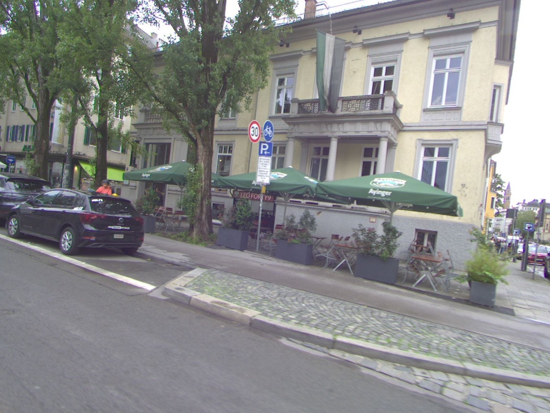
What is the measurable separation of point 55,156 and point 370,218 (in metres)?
30.5

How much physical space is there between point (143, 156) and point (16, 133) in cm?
2462

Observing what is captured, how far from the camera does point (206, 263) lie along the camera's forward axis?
820 centimetres

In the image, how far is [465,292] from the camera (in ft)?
27.8

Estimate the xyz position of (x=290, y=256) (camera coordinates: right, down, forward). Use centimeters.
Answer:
(46, 138, 974)

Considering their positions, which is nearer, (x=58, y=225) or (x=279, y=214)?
(x=58, y=225)

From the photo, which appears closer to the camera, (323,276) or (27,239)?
(323,276)

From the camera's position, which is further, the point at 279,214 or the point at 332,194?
the point at 279,214

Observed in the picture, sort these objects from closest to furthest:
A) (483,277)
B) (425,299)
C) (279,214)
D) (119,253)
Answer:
(425,299) < (483,277) < (119,253) < (279,214)

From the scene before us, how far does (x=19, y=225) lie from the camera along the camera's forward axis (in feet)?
28.9

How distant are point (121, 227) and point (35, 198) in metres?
2.61

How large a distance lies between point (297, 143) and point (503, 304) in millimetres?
12486

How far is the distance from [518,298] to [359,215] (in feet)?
21.2

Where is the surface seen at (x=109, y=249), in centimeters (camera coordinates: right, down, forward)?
(-432, 109, 898)

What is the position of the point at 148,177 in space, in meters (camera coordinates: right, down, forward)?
(-4.98, -1.11, 13.55)

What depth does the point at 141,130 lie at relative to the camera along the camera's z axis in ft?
74.3

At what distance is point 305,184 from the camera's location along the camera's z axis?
9.70 metres

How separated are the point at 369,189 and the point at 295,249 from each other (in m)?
2.63

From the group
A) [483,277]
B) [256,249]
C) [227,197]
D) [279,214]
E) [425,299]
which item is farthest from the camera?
[227,197]

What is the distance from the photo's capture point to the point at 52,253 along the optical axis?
7.53 metres

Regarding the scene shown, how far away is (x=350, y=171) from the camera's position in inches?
641

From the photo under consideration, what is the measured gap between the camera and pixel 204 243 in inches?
453

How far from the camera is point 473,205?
43.9 ft
